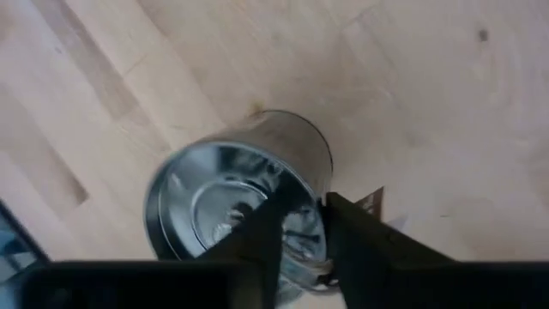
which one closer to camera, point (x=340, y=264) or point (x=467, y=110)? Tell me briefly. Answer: I'd say point (x=340, y=264).
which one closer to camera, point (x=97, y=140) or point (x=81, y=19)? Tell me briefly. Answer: I'd say point (x=81, y=19).
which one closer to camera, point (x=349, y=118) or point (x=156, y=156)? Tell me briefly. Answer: I'd say point (x=349, y=118).
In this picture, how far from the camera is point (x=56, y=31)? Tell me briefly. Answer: Roughly 6.1 in.
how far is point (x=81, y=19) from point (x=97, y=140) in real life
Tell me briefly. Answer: roughly 2.8 in
